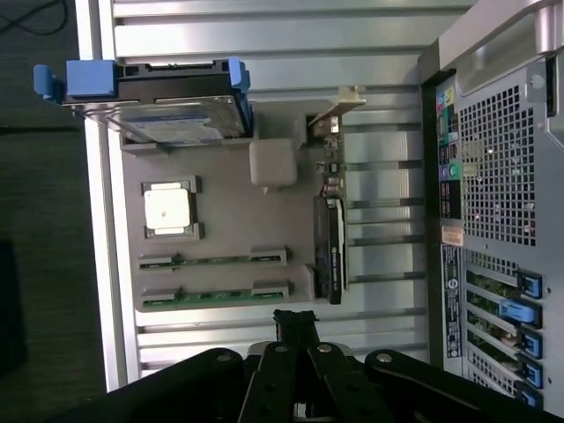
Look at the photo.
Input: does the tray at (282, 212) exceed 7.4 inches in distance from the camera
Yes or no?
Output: Yes.
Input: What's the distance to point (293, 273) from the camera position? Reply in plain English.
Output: The distance from the camera to point (293, 273) is 14.1 inches.
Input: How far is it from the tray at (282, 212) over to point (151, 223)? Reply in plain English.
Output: Going straight from the tray at (282, 212) to point (151, 223) covers 5.1 inches.
